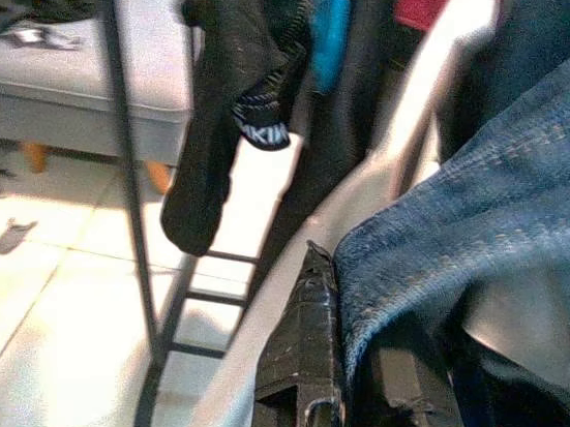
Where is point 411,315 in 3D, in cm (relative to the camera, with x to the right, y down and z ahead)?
(2.1, 1.7, 6.8)

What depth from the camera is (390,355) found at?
0.205 feet

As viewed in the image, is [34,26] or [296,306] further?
[34,26]

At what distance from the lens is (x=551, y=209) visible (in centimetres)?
6.4

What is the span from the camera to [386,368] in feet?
0.201

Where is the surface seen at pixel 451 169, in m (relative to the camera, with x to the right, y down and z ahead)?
(0.033, -0.009, 0.081)

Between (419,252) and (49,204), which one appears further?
(49,204)

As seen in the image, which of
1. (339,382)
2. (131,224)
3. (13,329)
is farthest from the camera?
(13,329)

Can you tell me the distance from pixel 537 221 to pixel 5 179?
1.131m

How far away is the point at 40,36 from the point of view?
84.9 centimetres

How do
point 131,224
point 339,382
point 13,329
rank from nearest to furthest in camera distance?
point 339,382, point 131,224, point 13,329

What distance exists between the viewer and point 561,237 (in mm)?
61

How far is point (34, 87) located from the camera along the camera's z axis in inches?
32.80

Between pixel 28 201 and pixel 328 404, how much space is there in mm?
1047

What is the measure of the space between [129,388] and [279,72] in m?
0.653

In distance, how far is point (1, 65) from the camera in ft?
2.682

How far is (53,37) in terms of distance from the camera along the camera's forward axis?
2.776 ft

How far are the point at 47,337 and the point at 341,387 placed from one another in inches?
32.71

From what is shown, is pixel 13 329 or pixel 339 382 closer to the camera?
pixel 339 382

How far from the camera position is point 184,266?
2.736 feet

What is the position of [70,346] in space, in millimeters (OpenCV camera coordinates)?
(-378, 235, 739)

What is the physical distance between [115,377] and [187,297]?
0.585 feet

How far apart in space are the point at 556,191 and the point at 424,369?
0.117 ft
